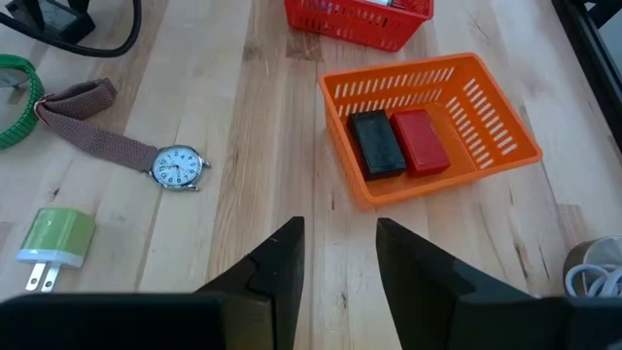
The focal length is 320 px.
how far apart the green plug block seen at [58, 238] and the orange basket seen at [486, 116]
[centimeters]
34.0 centimeters

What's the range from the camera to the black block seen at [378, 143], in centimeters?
27.4 centimeters

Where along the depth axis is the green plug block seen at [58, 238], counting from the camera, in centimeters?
20.1 centimeters

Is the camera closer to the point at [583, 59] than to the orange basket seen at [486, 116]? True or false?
false

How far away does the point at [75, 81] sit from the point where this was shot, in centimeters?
28.4 centimeters

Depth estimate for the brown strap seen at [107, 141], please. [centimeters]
25.4 centimeters

